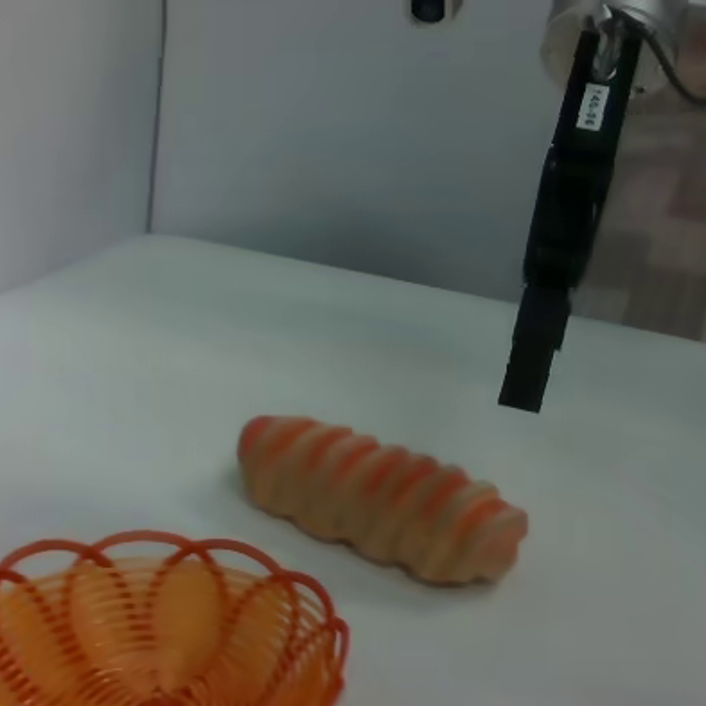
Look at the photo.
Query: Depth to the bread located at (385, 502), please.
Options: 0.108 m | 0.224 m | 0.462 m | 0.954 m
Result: 0.462 m
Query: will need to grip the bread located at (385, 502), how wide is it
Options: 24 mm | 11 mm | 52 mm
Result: 52 mm
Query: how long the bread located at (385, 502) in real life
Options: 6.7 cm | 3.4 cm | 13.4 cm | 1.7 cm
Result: 13.4 cm
